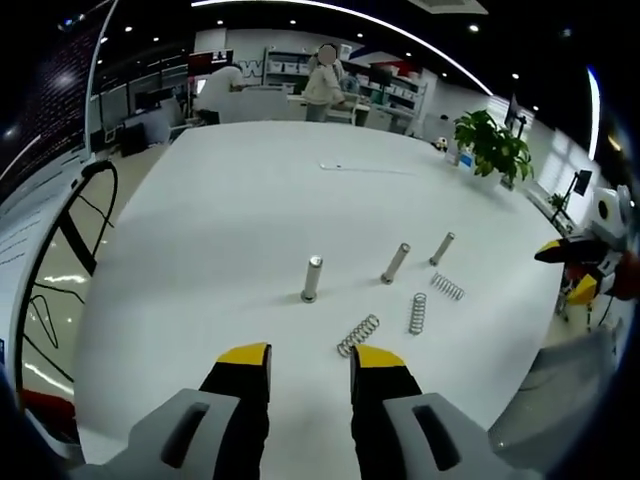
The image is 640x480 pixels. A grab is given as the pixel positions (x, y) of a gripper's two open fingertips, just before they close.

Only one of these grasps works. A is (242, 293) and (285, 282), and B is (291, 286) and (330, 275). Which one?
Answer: B

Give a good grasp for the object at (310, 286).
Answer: [[304, 261], [319, 305]]

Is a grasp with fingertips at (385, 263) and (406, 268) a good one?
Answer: Yes

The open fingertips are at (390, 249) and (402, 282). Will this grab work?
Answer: Yes

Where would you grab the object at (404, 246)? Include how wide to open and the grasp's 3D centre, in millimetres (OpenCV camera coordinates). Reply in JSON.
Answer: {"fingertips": [[386, 249], [404, 281]], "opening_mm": 50, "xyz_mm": [94, 19, 236]}

